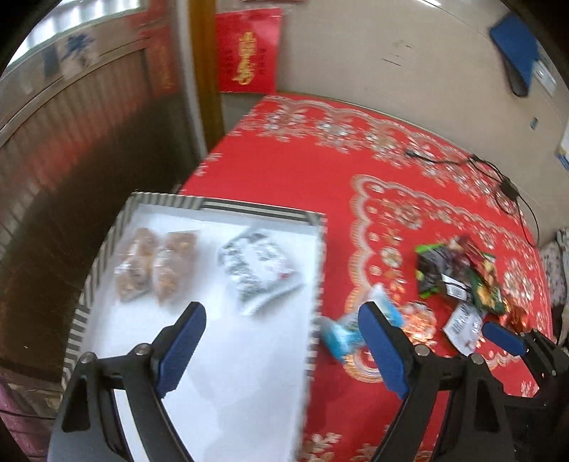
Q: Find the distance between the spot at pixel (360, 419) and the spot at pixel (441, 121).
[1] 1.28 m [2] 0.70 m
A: 2
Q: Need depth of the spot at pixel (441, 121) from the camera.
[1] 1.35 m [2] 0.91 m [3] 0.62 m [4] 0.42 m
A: 4
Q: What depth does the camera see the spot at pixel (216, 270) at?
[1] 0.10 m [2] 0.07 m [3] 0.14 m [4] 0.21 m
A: 4
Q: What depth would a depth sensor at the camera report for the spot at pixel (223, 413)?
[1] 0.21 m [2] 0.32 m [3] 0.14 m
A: 3
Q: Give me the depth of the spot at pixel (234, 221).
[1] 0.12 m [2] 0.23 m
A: 2
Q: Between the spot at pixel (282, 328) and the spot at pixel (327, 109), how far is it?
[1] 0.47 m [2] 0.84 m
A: 1
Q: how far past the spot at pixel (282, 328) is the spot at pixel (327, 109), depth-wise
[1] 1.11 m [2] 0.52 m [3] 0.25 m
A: 3
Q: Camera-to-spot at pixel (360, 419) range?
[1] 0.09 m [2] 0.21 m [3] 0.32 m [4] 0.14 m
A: 4
